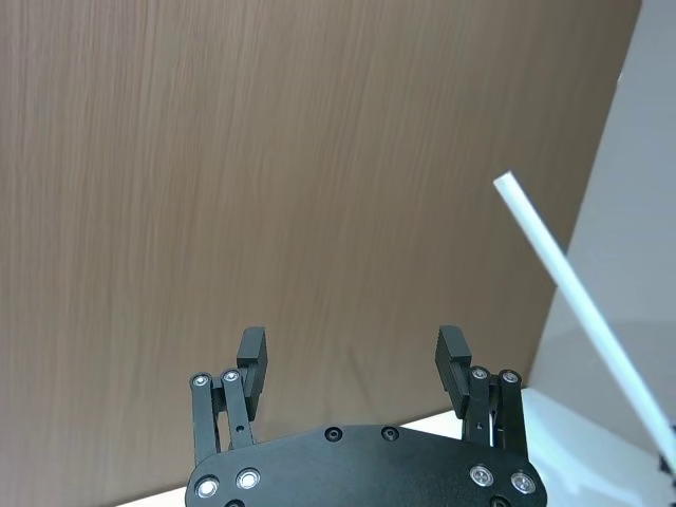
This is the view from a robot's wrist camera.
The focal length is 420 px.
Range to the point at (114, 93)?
31.4 cm
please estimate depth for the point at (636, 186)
69.0 cm
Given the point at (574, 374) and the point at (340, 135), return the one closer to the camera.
the point at (340, 135)
